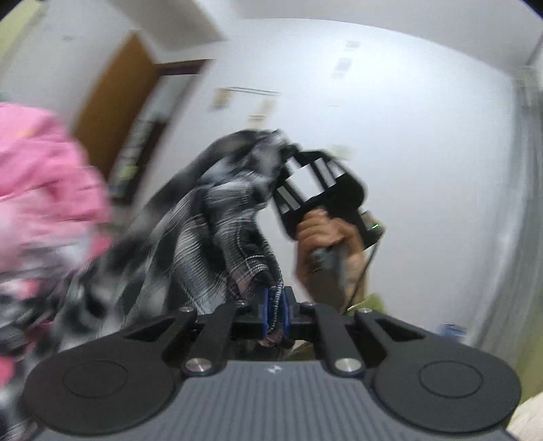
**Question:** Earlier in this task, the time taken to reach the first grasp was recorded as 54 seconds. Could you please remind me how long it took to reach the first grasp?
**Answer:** It took 54 seconds to reach the first grasp.

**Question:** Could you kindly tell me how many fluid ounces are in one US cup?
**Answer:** There are 8 US fluid ounces in one US cup.

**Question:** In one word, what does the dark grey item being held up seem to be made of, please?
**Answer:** Fabric

**Question:** Which has the lower depth value, the surface at [75, 155] or the wooden door near [115, 102]?
**Answer:** surface at [75, 155]

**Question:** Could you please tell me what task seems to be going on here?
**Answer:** Someone seems to be handling a piece of fabric with gripper tools.

**Question:** Estimate the distance from the camera to the surface at [469, 259]. Answer in feet. A rough figure will do.
**Answer:** 4

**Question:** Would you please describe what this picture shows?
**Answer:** A dark grey piece of fabric is held up by a black gripper tool in a person's hand, with another dark gripper in the foreground and a blurry room with pink and white areas behind.

